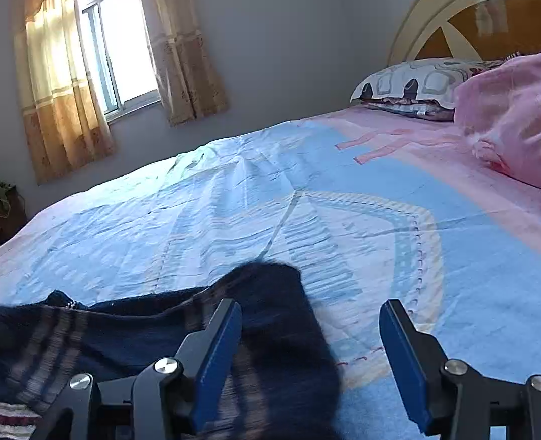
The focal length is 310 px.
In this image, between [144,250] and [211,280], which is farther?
[144,250]

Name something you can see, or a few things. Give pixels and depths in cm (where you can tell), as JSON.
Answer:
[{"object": "window", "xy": [115, 46]}, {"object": "patterned pillow", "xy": [416, 81], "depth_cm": 71.9}, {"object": "sweater", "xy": [265, 382], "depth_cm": 15.3}]

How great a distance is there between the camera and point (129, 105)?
6.279ft

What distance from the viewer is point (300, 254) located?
316 mm

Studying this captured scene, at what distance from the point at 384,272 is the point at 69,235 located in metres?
0.699

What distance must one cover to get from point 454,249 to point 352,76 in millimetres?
2025

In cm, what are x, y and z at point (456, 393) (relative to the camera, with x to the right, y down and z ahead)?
(4.5, 4.4, 5.8)

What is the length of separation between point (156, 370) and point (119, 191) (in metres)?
0.965

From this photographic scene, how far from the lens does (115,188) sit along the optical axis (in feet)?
3.256

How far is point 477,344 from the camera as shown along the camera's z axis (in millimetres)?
151

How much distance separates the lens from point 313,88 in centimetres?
195.2

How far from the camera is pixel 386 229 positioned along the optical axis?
1.015ft

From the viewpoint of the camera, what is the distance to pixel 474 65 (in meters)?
0.616

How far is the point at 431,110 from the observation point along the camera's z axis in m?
0.659

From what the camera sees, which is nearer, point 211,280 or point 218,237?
point 211,280

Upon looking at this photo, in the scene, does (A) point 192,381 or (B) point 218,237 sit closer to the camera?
(A) point 192,381

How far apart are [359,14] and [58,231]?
1887mm

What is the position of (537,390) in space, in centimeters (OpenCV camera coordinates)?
(6.8, 4.5, 4.8)
